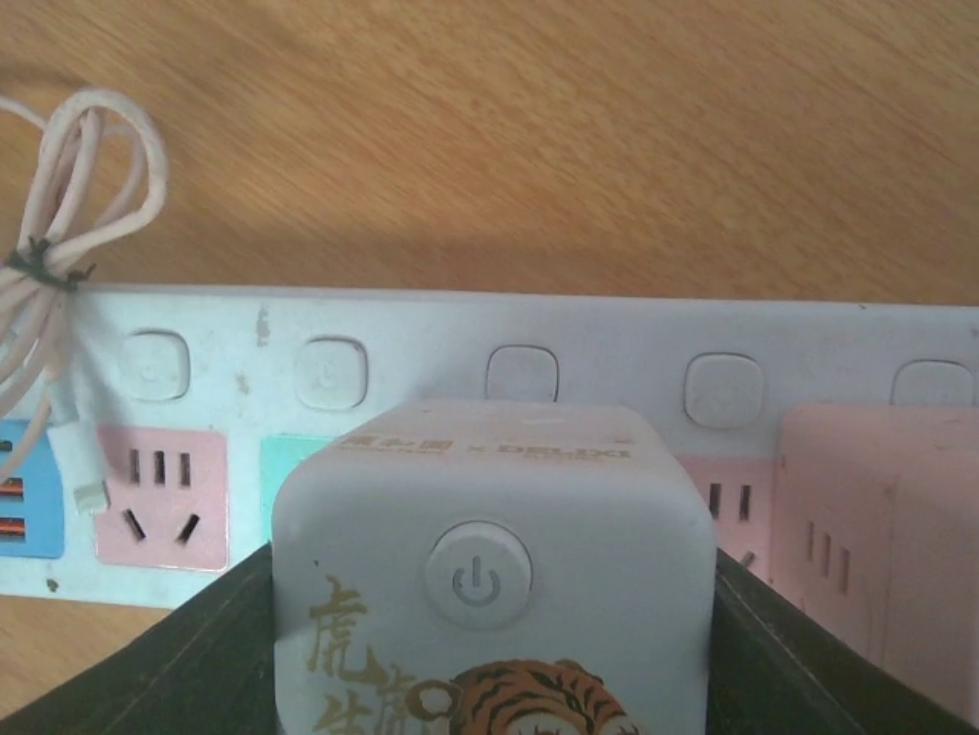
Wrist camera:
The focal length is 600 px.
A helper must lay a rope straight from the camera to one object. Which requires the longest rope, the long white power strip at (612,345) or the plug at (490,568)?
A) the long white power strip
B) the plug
A
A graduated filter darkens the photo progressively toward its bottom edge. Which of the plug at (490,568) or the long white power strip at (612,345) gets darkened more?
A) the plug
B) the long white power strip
A
